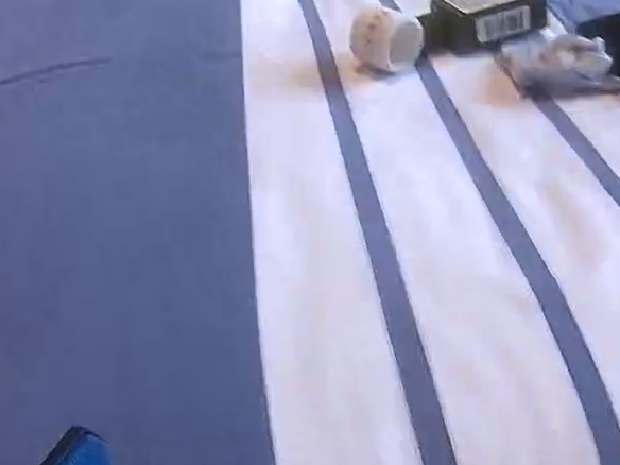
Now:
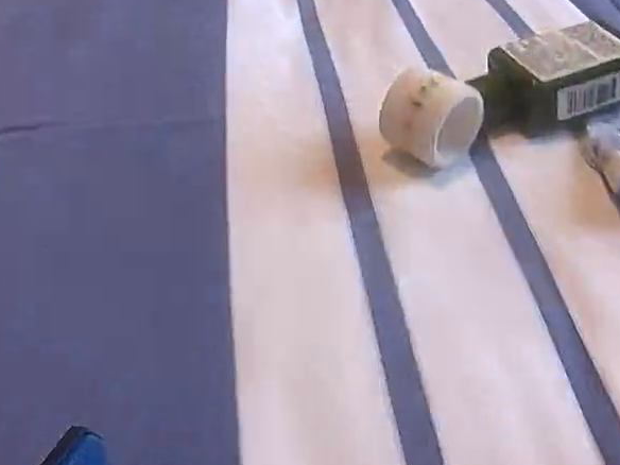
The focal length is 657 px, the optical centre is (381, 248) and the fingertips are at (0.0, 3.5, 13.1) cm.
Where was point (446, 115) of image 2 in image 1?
[393, 33]
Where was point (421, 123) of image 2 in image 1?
[376, 39]
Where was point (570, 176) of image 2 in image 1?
[486, 75]
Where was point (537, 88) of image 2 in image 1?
[462, 19]
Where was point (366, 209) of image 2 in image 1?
[340, 97]
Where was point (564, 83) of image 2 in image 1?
[481, 14]
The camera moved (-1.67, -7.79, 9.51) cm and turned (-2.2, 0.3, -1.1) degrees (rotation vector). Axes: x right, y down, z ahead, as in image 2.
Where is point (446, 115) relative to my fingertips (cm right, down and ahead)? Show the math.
In image 1: (393, 33)
Lens distortion: too large to triangulate
Depth by eye ~ 23.2 cm
Right of the camera = (x - centre x) * depth / focal length = (446 - 381) * 23.2 / 657 = 2.3 cm
Down from the camera = (y - centre y) * depth / focal length = (115 - 248) * 23.2 / 657 = -4.7 cm
Offset = (right, down, depth) - fingertips = (2.3, -4.7, 23.2) - (0.0, 3.5, 13.1) = (2.3, -8.2, 10.1) cm
Between the fingers? no
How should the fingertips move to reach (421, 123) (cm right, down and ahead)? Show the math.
In image 1: (376, 39)
Lens distortion: too large to triangulate
Depth by eye ~ 23.5 cm
Right of the camera = (x - centre x) * depth / focal length = (421 - 381) * 23.5 / 657 = 1.4 cm
Down from the camera = (y - centre y) * depth / focal length = (123 - 248) * 23.5 / 657 = -4.5 cm
Offset = (right, down, depth) - fingertips = (1.4, -4.5, 23.5) - (0.0, 3.5, 13.1) = (1.4, -8.0, 10.4) cm
Between the fingers? no
